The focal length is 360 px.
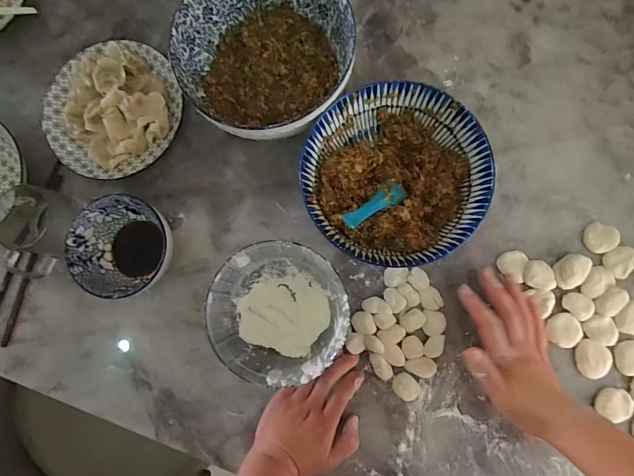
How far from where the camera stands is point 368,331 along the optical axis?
443mm

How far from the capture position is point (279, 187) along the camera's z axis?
48.7 centimetres

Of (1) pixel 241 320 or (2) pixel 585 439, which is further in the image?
(1) pixel 241 320

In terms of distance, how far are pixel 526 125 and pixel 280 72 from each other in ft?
1.07

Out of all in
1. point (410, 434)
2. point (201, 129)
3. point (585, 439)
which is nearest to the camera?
point (585, 439)

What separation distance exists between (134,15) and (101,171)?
25.1 cm

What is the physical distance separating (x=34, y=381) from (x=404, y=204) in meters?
0.54

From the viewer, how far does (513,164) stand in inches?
18.18

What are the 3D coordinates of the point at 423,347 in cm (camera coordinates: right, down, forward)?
(13.2, 13.5, 43.9)

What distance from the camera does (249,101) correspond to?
463 mm

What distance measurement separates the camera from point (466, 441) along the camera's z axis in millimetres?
433

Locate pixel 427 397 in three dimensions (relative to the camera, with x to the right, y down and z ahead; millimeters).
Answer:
(138, 198, 441)

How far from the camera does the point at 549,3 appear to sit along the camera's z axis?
0.49 metres

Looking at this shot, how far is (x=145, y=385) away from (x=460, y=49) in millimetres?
619

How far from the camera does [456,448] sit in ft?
1.42

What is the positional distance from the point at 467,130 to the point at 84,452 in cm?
108.7

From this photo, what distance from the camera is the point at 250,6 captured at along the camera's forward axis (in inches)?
18.46

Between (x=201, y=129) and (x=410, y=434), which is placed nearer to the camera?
(x=410, y=434)

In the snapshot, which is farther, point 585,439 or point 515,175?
point 515,175

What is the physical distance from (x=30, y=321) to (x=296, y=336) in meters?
0.38

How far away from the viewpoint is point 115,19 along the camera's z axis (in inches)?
21.27

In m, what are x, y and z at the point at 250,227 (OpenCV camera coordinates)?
(-0.092, -0.015, 0.494)

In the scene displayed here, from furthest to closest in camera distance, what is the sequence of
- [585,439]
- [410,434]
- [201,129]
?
1. [201,129]
2. [410,434]
3. [585,439]
